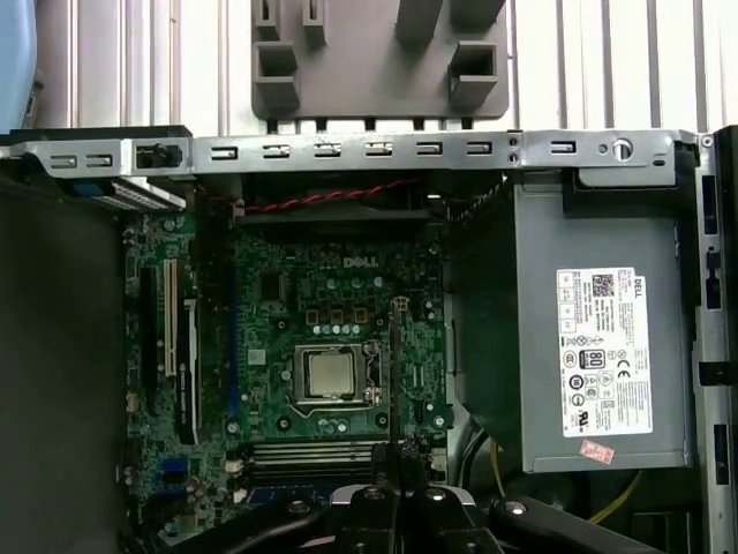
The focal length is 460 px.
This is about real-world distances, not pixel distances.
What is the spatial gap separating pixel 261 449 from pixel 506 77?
1.154 feet

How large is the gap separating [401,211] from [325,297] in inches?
6.14

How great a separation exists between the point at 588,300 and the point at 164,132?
0.690 feet

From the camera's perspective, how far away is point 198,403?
0.913ft

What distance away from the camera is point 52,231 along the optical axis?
10.83 inches

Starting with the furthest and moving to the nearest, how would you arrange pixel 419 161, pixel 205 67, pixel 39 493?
pixel 205 67, pixel 39 493, pixel 419 161

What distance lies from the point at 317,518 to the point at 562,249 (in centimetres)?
16.6

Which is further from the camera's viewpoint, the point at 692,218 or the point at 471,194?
the point at 471,194

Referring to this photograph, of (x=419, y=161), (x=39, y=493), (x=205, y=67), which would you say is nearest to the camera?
(x=419, y=161)

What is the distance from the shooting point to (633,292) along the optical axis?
8.42 inches

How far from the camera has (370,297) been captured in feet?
1.159

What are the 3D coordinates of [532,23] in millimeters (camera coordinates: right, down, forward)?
(136, -214, 373)

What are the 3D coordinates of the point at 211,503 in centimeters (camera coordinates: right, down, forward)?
(-11.8, 16.8, 34.5)

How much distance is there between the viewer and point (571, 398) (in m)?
0.212

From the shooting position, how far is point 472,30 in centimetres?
36.9

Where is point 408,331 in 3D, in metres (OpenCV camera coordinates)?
(0.032, 0.037, 0.354)

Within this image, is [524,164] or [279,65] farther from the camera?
[279,65]

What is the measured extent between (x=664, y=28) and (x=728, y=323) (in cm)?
29.9

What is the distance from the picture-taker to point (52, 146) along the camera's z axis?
19.4cm

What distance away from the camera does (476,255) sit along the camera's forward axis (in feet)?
0.936

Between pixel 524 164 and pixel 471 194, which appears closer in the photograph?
pixel 524 164

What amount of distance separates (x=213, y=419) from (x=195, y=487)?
7.9 centimetres

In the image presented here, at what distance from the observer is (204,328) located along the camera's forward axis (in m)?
0.287
